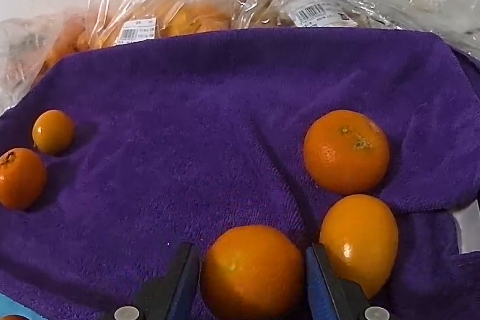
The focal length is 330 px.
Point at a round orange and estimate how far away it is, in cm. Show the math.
Location: (346, 150)
Endpoints: (303, 141), (387, 163)
Apparent size = √((387 − 303)² + (163 − 141)²) = 87 px
Physical size ≈ 4.0 cm
Distance = focal length × physical size ÷ apparent size = 330 × 4.0 ÷ 87 = 15.2 cm
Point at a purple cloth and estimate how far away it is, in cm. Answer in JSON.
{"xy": [192, 128], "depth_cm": 21.0}
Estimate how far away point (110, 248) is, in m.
0.159
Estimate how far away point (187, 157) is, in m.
0.193
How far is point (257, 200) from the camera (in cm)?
16.2
